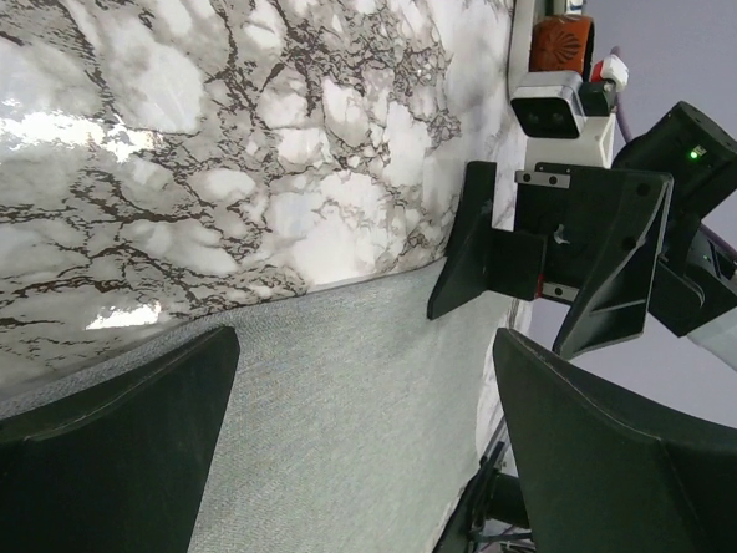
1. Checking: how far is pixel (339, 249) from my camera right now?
21.2 cm
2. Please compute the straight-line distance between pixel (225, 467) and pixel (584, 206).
27.2 cm
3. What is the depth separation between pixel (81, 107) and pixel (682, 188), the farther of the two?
24.1 cm
